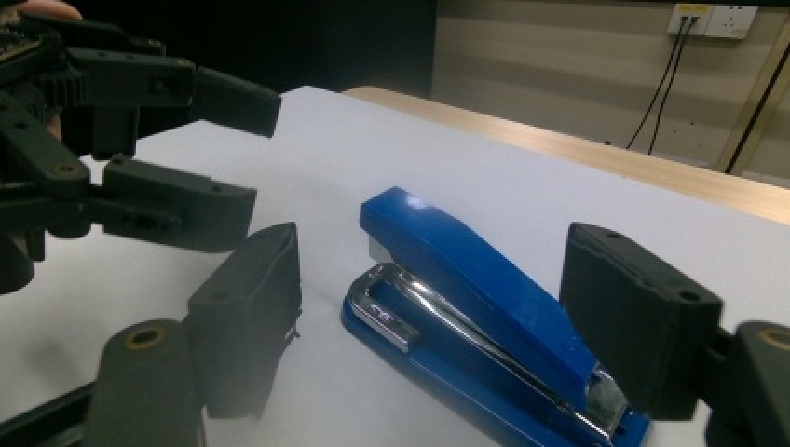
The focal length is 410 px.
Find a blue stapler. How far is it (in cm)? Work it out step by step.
Pixel: (451, 313)
Opposite edges: (441, 400), (534, 283)
Size in pixels = sqrt((534 - 441)^2 + (400 - 283)^2) = 149 px
Real size: about 6.0 cm
Depth = focal length * real size / size in pixels = 410 * 6.0 / 149 = 16.5 cm
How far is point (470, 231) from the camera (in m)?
0.164
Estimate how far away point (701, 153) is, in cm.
118.4
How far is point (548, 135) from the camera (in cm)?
42.9
